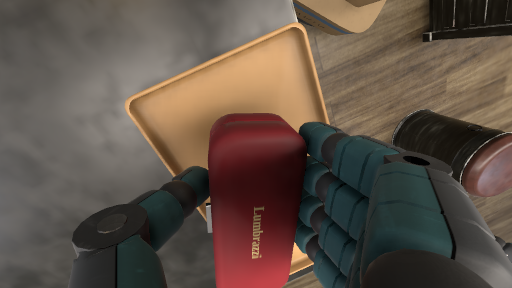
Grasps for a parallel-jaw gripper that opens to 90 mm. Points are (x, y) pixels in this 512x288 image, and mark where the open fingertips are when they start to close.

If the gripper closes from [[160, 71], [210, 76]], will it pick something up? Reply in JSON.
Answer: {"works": false, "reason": "slips"}

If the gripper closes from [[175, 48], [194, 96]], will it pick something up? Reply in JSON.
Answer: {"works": true}

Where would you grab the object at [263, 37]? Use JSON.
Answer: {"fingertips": [[204, 46], [218, 75]]}

